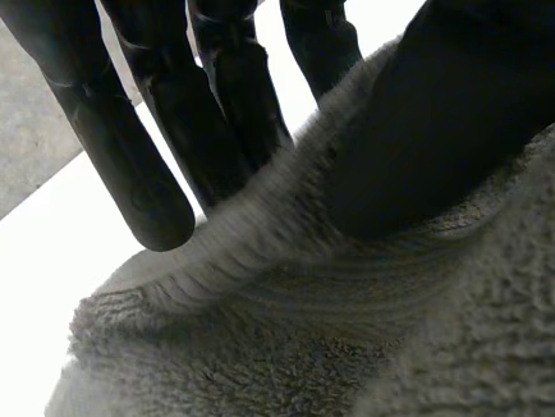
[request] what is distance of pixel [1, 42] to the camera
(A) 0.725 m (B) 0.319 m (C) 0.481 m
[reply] (C) 0.481 m
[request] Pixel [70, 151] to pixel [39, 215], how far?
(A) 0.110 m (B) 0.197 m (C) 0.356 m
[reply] (A) 0.110 m
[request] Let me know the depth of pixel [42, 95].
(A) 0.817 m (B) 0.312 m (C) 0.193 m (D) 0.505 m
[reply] (D) 0.505 m
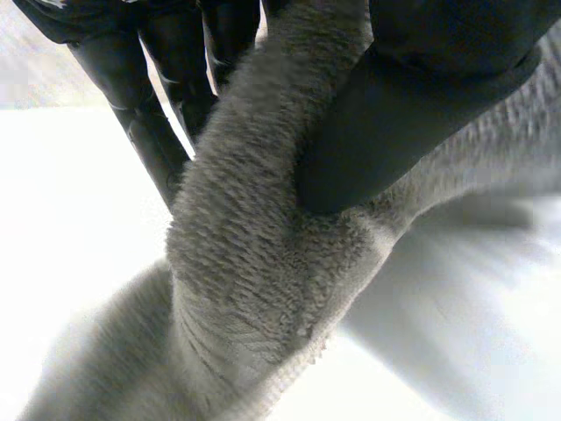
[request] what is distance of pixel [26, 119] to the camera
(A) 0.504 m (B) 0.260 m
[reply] (A) 0.504 m
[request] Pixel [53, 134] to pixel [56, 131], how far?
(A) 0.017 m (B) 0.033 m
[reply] (A) 0.017 m
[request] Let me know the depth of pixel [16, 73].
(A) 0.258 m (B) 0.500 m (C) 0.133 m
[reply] (B) 0.500 m
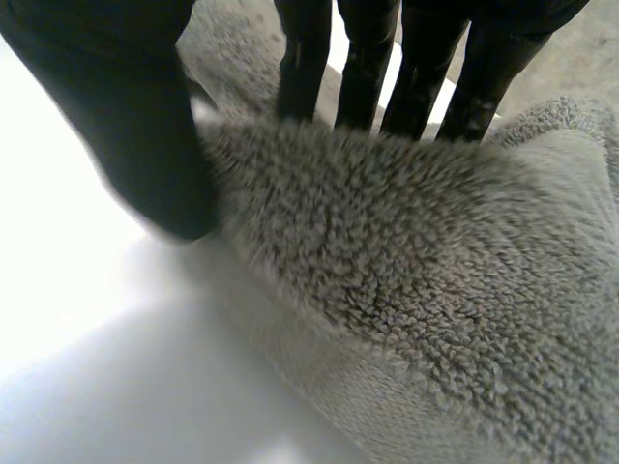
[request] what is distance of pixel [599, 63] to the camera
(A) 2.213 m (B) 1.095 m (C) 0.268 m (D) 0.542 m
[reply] (D) 0.542 m
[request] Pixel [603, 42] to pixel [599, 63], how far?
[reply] 0.028 m.
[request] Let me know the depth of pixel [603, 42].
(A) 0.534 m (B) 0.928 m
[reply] (A) 0.534 m
